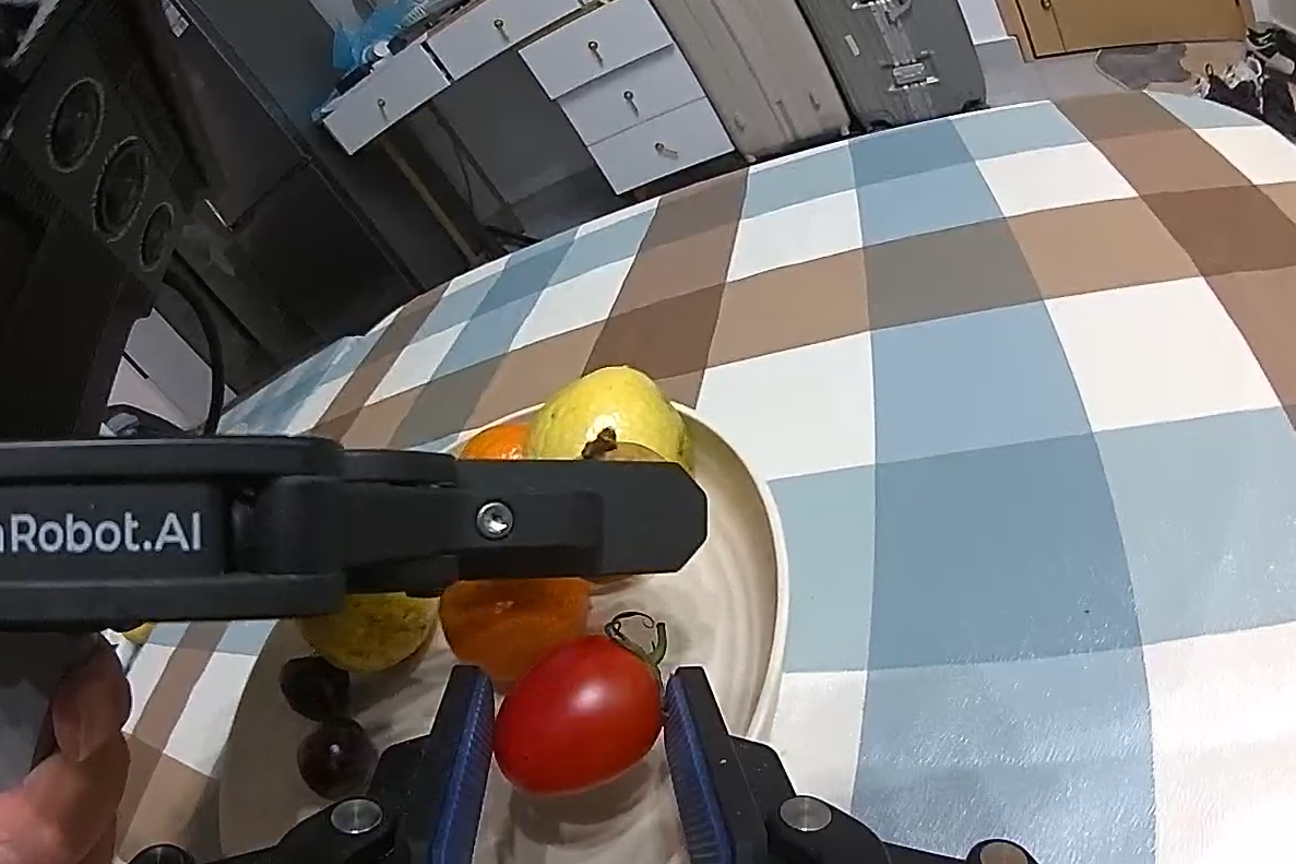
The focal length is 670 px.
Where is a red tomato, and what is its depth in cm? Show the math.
Pixel: (577, 730)
Edges: (540, 661), (615, 777)
Apparent span = sqrt((615 - 540)^2 + (777 - 661)^2) = 138 px
Actual span ≈ 2.6 cm
Distance = focal length * actual span / apparent span = 670 * 2.6 / 138 = 12.6 cm
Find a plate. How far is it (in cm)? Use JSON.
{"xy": [751, 558], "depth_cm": 15.9}
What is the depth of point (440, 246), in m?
2.029
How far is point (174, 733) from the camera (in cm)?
29.8
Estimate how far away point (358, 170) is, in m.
1.767
